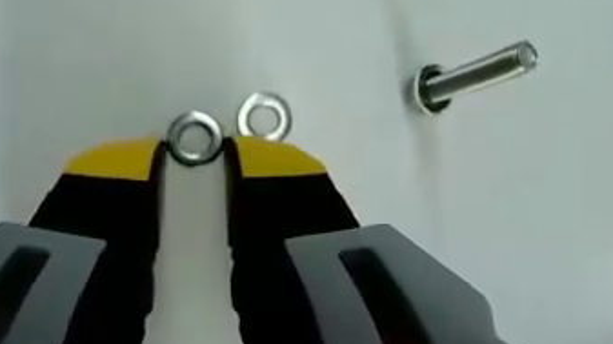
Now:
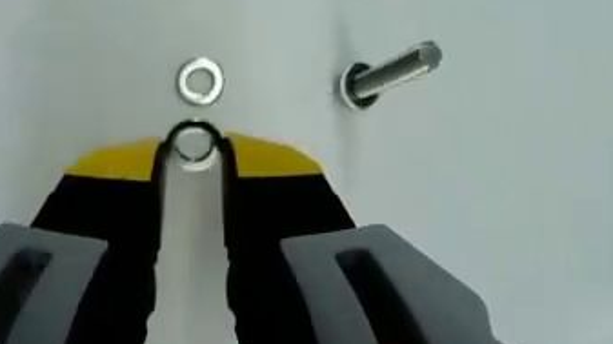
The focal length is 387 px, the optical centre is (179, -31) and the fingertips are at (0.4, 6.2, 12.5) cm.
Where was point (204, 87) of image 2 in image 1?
[270, 123]
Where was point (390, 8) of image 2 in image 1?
out of view
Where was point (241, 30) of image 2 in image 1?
[290, 43]
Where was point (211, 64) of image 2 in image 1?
[273, 100]
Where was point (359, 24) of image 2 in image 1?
[419, 21]
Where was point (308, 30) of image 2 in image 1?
[366, 36]
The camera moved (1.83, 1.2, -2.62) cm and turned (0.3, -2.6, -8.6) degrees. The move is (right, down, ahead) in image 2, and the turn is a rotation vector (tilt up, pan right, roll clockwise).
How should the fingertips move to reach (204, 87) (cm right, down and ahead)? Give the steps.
In image 1: (270, 123)
Lens distortion: noticeable, but triangulation still works here
With the camera's turn undone = (270, 123) rotated by (-0.3, 2.6, 8.6) degrees = (264, 140)
Parallax in x = 264 − 204 = 60 px
Pixels from centre = 264 − 179 = 85 px
Depth = (focal length × move right − pixels from centre × move ahead) / parallax = (387 × 1.83 − 85 × (-2.62)) / 60 = (708.21 − (-222.7)) / 60 = 930.91 / 60 = 15.5 cm
Right of the camera ≈ 1.0 cm
Down from the camera ≈ 4.9 cm
From the fingertips = (right, down, depth) − fingertips = (1.0, 4.9, 15.5) − (0.4, 6.2, 12.5) = (0.6, -1.3, 3.0) cm
Would the fingertips close on that exact spot? no
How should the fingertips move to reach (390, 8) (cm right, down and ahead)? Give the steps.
In image 1: out of view, so can't triangulate
Depth by eye ≈ 16.6 cm
Right of the camera ≈ 10.1 cm
Down from the camera ≈ 1.9 cm
From the fingertips = (right, down, depth) − fingertips = (10.1, 1.9, 16.6) − (0.4, 6.2, 12.5) = (9.7, -4.3, 4.1) cm
Would the fingertips close on that exact spot? no
